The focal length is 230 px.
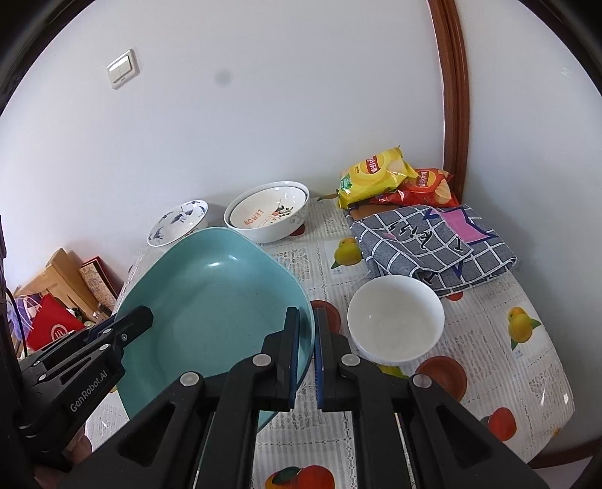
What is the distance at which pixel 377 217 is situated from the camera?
419 mm

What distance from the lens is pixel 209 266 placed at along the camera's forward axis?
0.169 metres

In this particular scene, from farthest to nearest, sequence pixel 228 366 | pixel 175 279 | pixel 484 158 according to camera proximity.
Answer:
pixel 484 158 > pixel 175 279 > pixel 228 366

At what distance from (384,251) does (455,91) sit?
500 millimetres

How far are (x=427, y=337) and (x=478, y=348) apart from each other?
0.100 metres

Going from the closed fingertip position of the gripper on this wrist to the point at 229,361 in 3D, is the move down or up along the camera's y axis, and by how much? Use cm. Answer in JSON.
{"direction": "down", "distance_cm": 3.2}

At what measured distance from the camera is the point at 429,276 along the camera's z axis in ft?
1.073

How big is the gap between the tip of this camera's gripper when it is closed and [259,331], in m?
0.035

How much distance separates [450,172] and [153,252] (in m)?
0.911

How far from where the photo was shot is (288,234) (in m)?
0.471

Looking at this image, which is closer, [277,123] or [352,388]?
[352,388]

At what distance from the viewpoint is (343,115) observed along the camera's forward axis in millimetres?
481

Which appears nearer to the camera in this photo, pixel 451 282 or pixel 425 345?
pixel 425 345

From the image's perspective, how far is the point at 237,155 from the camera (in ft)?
1.714

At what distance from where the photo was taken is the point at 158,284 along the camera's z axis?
15.8 centimetres

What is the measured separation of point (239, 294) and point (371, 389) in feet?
0.384

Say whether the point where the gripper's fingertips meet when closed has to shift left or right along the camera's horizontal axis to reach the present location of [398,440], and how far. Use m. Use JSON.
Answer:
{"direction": "right", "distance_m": 0.022}

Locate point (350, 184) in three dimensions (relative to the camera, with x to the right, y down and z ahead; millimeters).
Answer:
(98, -157, 483)

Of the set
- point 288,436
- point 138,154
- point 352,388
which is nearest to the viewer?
point 352,388

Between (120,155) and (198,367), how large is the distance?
0.652 metres

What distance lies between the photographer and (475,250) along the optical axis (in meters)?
0.327

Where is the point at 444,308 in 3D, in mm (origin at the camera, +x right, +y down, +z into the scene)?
(213, 79, 304)

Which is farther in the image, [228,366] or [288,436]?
[288,436]

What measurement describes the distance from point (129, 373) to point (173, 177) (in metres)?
0.560

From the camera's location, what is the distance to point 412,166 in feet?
1.907

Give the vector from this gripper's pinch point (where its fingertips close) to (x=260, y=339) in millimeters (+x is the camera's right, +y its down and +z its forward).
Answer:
(-30, 16, 9)

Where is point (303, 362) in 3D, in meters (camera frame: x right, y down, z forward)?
(-0.001, 0.055, 0.111)
